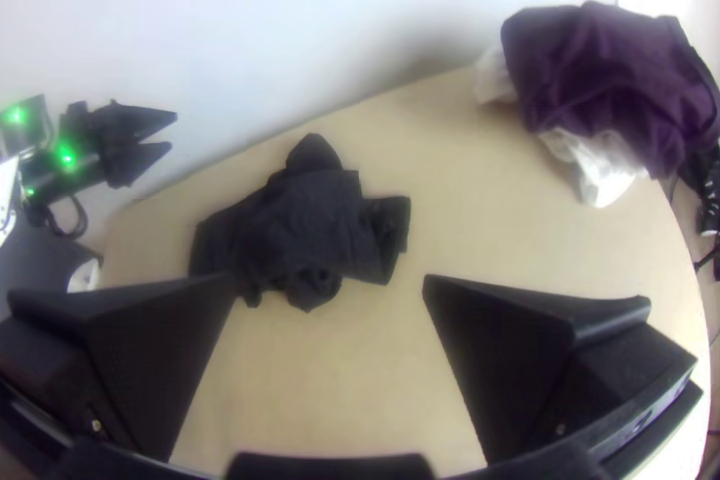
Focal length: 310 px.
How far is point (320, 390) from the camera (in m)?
0.304
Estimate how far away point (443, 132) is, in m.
0.409
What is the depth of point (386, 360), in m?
0.293
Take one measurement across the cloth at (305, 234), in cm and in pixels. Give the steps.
True span ≈ 23.0 cm
Edges: (255, 306), (352, 170)
Span in the image = √((352 - 255)² + (306 - 170)²) = 167 px
